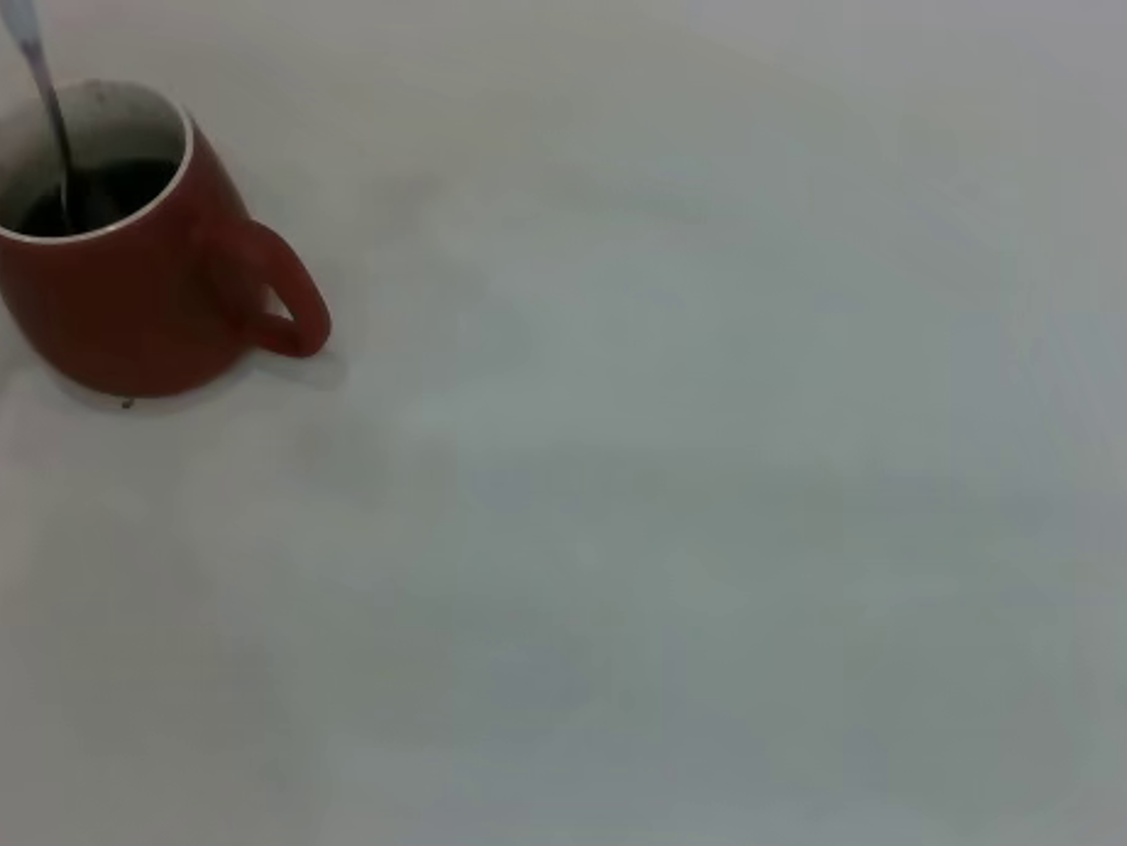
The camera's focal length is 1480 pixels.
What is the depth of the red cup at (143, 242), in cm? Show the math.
Physical size ≈ 9.4 cm
Endpoints: (11, 313), (238, 192)
Size in pixels = sqrt((238 - 11)^2 + (313 - 192)^2) = 257 px
Depth = focal length * physical size / size in pixels = 1480 * 9.4 / 257 = 54.1 cm
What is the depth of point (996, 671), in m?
0.51
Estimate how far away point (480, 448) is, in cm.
56.1
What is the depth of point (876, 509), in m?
0.55
